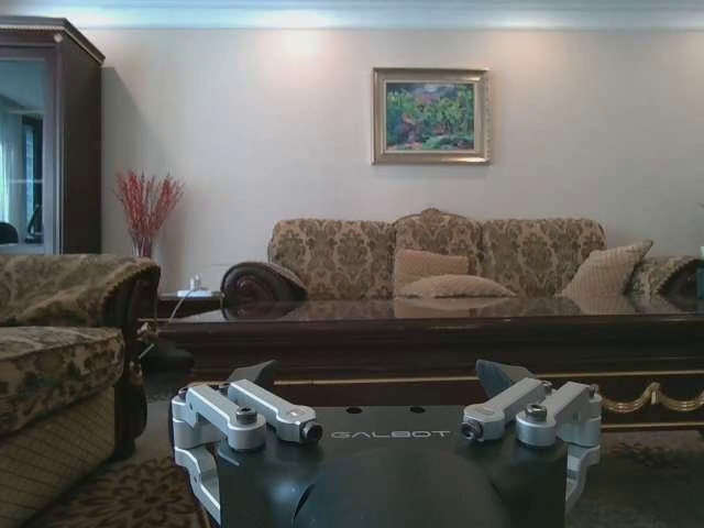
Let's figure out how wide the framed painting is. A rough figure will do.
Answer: 791 mm
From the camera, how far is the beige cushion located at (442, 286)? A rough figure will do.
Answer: 2003 mm
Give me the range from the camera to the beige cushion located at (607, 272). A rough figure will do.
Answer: 2212 mm
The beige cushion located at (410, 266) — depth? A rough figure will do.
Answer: 2487 mm
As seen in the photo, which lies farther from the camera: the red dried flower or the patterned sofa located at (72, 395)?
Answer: the red dried flower
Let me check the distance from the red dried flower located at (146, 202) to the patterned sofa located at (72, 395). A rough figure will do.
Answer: 1957 mm
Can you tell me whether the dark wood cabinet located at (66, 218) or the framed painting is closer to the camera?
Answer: the dark wood cabinet
